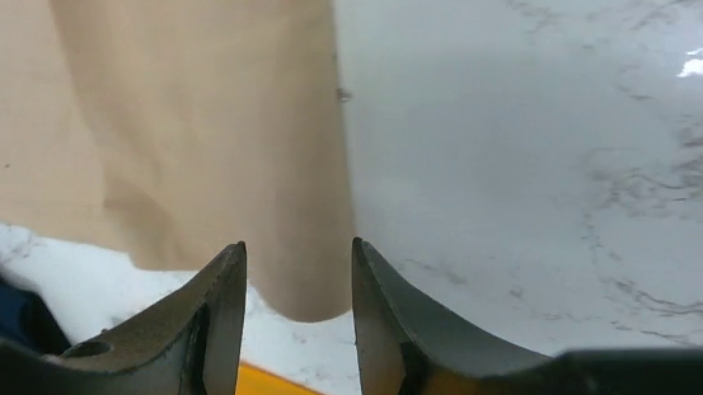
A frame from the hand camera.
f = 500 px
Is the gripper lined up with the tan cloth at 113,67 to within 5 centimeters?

No.

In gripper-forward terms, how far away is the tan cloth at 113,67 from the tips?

About 3.8 inches along the axis.

